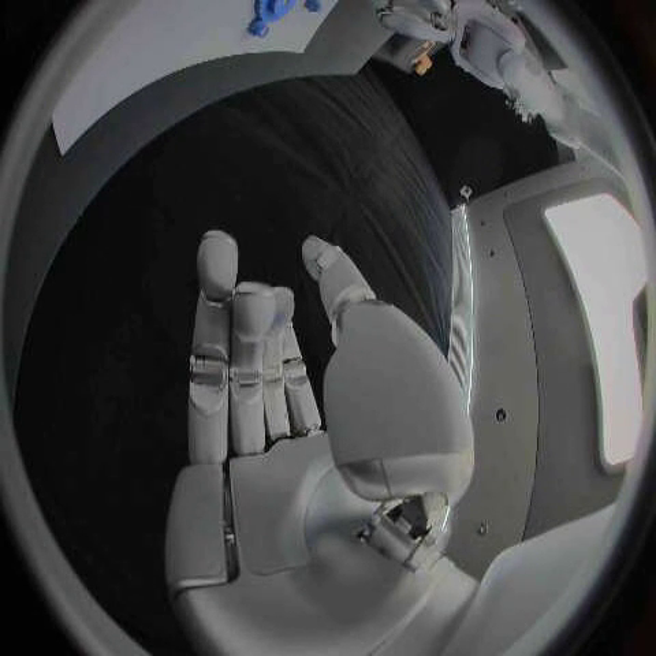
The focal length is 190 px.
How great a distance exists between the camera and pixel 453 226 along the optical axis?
2051mm

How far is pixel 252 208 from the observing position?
0.55 m

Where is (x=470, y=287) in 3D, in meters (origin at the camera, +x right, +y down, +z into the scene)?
(1.644, -0.347, 1.642)

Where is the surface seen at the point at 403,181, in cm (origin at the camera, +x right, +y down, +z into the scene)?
(66.6, -95.6, 125.0)

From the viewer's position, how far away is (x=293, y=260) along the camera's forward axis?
2.000ft

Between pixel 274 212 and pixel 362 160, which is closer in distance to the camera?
pixel 274 212

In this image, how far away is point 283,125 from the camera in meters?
0.65

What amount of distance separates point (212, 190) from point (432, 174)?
2.62m

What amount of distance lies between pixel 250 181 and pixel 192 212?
23.1 centimetres

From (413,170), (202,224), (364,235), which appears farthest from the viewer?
(413,170)

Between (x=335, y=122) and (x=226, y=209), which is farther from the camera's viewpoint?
(x=335, y=122)

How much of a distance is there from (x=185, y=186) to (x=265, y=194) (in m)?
0.28

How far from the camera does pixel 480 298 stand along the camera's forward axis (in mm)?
1509

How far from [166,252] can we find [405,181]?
163.5cm

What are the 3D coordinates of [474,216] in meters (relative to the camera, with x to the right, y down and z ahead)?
(2.069, -1.198, 1.831)

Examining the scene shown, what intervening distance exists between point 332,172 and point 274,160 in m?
0.31

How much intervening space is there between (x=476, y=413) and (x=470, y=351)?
46.6cm

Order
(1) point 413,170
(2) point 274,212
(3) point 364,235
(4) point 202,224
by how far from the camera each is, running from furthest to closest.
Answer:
(1) point 413,170, (3) point 364,235, (2) point 274,212, (4) point 202,224

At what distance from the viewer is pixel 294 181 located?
0.66 m

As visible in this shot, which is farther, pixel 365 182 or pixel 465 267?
pixel 465 267

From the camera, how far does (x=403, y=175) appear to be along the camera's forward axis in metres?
1.27

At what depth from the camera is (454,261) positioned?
171.2cm

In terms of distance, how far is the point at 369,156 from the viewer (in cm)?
100.7
